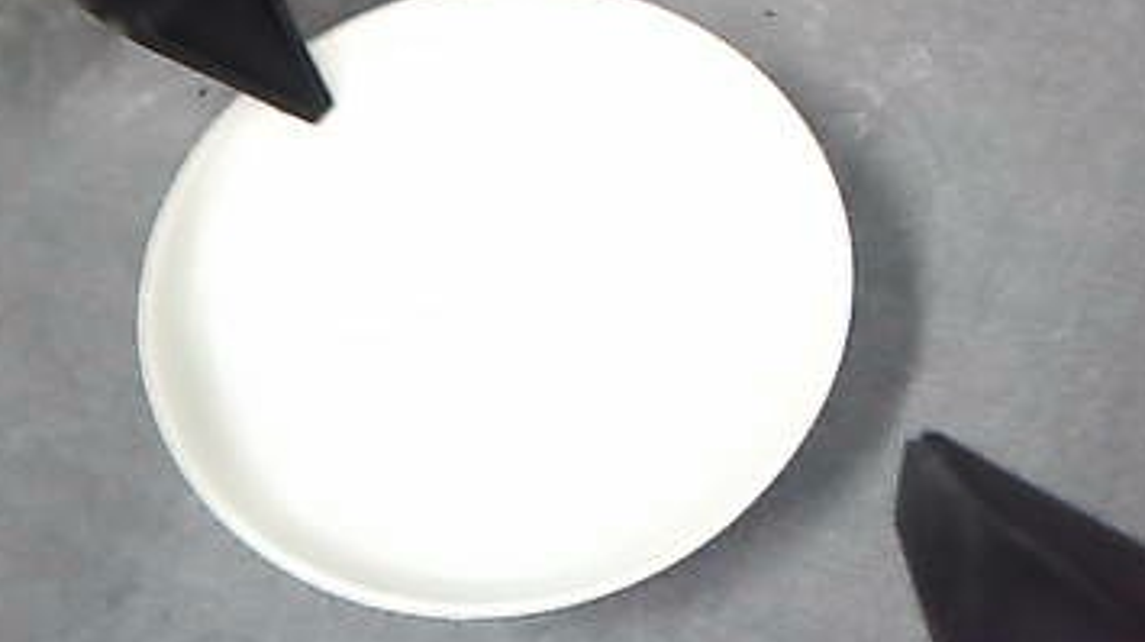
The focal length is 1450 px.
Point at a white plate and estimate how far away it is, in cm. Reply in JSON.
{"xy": [485, 333], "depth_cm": 43.9}
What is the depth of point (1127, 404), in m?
0.39
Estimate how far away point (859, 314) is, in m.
0.42
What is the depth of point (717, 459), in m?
0.39
